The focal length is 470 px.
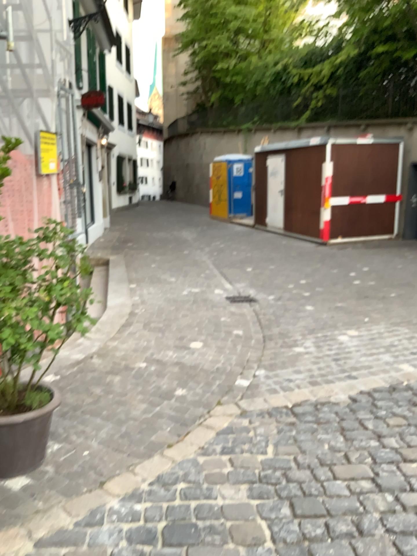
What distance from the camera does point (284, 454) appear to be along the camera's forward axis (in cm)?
271

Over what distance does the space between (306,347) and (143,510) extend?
260 centimetres

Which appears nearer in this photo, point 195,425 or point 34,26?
point 195,425

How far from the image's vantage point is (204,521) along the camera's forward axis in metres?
2.13

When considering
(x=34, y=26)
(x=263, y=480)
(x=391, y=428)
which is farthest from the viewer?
(x=34, y=26)

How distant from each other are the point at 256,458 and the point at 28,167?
331cm

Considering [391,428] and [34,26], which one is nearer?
[391,428]

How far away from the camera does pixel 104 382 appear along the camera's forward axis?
3590 mm

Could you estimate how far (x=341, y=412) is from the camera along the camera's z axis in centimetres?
320

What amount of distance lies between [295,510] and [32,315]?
1.54m

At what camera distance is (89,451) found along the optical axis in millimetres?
2656

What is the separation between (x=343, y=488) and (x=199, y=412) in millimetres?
1106

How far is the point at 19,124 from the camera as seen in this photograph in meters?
4.12

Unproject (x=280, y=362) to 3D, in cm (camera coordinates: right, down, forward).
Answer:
(62, 75, 409)

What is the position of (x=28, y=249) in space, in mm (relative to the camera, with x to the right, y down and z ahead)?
(-896, -132, 2322)

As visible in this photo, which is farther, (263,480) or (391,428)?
(391,428)

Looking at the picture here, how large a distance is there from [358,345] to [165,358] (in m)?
1.85

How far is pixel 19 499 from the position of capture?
2236 mm

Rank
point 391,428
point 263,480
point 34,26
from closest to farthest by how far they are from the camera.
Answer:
point 263,480 < point 391,428 < point 34,26

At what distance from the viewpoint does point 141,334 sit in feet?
15.4

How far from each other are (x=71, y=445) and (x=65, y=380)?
0.99m

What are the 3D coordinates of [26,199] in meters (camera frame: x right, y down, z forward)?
(-1.69, -0.71, 4.34)

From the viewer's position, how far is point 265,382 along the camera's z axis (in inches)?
145
